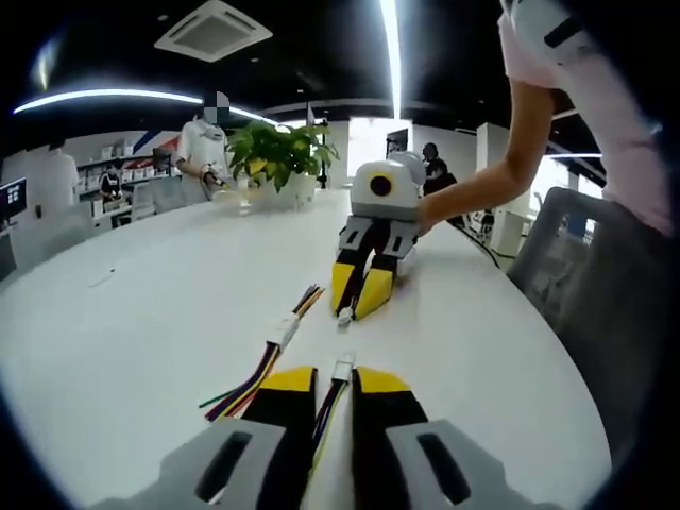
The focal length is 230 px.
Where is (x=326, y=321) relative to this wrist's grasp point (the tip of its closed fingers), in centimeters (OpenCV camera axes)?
(-0.7, -0.3, 5.4)

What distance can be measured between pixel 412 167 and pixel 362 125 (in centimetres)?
592.2

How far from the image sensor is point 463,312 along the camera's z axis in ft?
0.620

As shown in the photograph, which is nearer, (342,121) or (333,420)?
(333,420)

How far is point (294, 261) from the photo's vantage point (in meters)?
0.294

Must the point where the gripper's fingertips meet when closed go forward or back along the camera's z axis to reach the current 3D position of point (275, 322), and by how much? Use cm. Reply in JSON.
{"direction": "forward", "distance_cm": 4.9}

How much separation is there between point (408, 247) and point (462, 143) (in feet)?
20.296

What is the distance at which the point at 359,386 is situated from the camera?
94 millimetres

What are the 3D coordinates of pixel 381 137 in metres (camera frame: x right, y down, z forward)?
(1.107, -3.190, 4.955)

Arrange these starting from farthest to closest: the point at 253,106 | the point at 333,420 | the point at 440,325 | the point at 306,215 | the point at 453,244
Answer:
the point at 253,106, the point at 306,215, the point at 453,244, the point at 440,325, the point at 333,420

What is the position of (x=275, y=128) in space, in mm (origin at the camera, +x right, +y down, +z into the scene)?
(-197, -428, 594)

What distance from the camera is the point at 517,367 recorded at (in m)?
0.114

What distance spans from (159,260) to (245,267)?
168 millimetres

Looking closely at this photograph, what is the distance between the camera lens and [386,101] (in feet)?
13.558

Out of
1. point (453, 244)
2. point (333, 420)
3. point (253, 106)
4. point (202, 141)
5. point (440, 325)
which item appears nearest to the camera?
point (333, 420)

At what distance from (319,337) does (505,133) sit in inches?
239.51

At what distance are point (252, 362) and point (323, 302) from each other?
9.3 centimetres

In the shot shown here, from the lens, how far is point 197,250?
1.078 feet

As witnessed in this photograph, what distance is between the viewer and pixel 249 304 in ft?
0.637

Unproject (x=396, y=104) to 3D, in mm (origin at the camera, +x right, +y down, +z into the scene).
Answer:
(1268, -3438, 3831)

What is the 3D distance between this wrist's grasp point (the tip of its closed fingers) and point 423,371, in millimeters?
61

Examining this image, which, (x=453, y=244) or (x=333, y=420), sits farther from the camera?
(x=453, y=244)

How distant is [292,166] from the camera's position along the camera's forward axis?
25.63 inches

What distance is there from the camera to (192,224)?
525mm

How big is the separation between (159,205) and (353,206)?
260.8cm

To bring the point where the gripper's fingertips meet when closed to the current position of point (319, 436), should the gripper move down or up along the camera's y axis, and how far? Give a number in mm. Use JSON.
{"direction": "down", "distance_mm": 33}

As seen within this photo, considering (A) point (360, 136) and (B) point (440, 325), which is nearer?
(B) point (440, 325)
